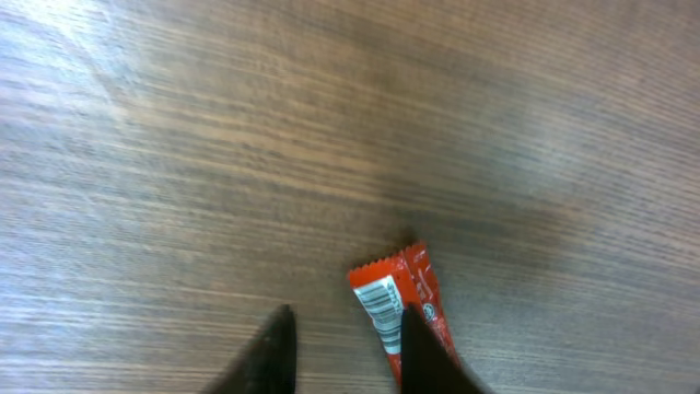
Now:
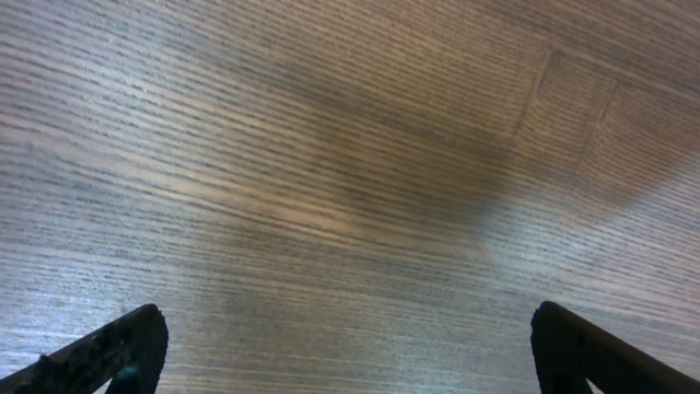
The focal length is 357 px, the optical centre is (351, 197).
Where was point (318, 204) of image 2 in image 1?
out of view
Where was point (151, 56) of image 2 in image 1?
out of view
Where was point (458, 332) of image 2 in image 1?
[136, 228]
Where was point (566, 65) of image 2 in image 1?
out of view
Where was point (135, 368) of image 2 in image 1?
on the gripper
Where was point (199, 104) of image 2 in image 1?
out of view
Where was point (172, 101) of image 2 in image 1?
out of view
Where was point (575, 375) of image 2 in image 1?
on the gripper
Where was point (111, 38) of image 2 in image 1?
out of view
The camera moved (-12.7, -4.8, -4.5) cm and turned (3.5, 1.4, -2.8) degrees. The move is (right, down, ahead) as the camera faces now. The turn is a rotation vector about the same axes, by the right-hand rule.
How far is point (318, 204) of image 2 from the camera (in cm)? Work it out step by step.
In image 1: out of view, so can't triangulate
Depth by eye ≈ 13.6 cm
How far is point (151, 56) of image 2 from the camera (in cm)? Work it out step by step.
In image 1: out of view, so can't triangulate
Depth by eye ≈ 11.4 cm
